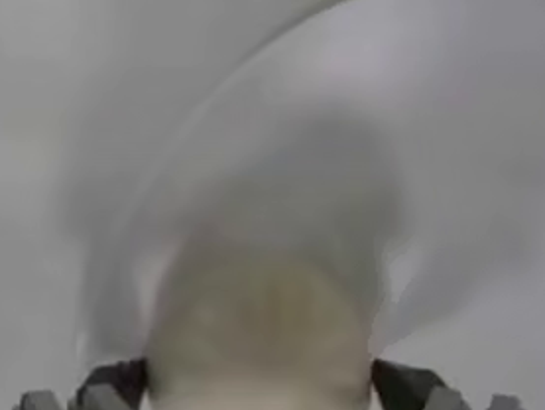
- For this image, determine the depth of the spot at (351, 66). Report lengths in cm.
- Roughly 24.2 cm from the viewpoint.
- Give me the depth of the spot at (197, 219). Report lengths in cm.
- Its depth is about 23.7 cm.
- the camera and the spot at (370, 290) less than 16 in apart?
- Yes.
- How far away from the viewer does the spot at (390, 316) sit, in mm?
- 244 mm, roughly.
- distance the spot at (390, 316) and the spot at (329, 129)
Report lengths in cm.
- About 7.3 cm.
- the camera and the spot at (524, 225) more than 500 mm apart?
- No.
